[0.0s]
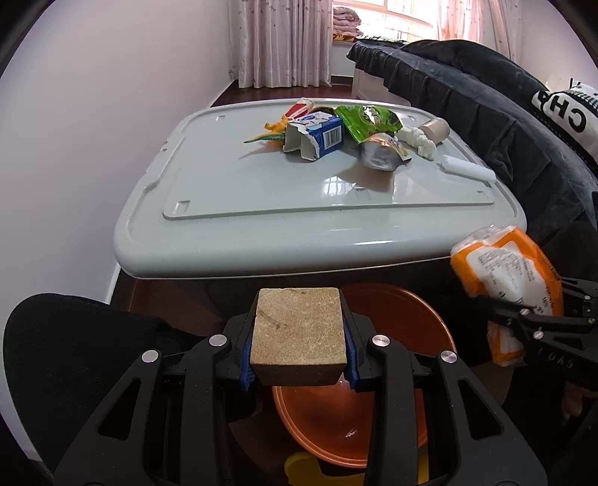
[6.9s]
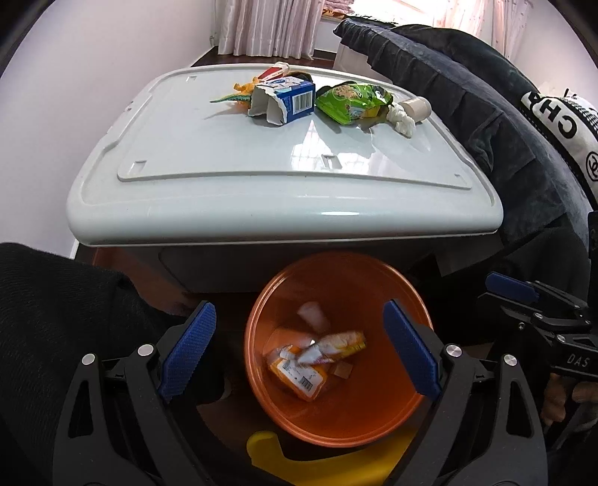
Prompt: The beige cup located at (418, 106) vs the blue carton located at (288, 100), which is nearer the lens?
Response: the blue carton

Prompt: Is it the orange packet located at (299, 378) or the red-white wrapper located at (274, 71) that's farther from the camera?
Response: the orange packet

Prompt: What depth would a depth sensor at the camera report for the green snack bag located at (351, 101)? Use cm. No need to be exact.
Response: 27 cm

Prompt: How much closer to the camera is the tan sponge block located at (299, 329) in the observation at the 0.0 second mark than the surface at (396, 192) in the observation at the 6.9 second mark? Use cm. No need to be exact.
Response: 16 cm

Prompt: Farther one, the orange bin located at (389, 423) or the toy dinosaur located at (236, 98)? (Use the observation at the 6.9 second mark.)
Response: the toy dinosaur

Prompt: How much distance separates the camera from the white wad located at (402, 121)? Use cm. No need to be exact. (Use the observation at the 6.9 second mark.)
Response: 32 cm

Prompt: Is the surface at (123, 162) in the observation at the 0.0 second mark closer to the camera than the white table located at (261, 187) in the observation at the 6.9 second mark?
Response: no

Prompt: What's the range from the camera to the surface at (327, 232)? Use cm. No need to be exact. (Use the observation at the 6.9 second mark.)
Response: 21 cm

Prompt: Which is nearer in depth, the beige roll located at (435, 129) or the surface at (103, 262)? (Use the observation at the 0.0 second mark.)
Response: the beige roll located at (435, 129)

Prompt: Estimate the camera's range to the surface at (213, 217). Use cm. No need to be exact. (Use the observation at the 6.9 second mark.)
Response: 18 cm

